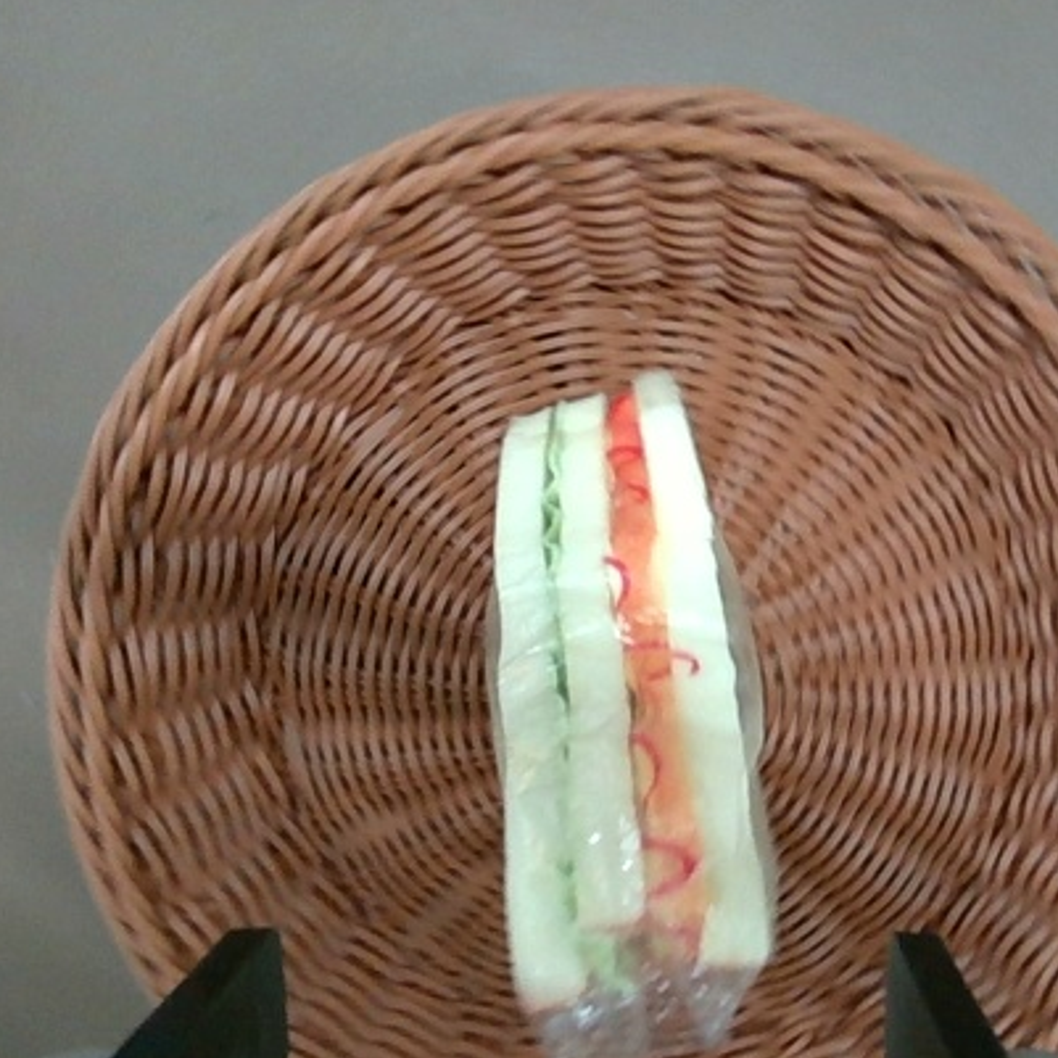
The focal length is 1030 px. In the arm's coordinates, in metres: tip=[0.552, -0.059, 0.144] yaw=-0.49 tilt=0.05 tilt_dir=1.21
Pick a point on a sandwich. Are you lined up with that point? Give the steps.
Sandwich: at (623, 718)
Spot straight below the gripper: (601, 905)
Error right in the picture ≈ 0.004 m
Error up in the picture ≈ 0.028 m
Picture right, in the arm's axes = (cos(yaw), sin(yaw)) = (cos(-0.49), sin(-0.49)) = (0.882, -0.471)
Picture up, in the arm's axes = (-sin(yaw), cos(yaw)) = (0.471, 0.882)
Move = error right * picture right + error up * picture up = 0.004 * (0.882, -0.471) + 0.028 * (0.471, 0.882) = (0.017, 0.023) m
Goal = tip + move = (0.552, -0.059) + (0.017, 0.023) = (0.569, -0.036) m
Length of the move = sqrt(0.017^2 + 0.023^2) = 0.029 m
Lined up (within 0.02 m)? 0.029 >= 0.02, so no
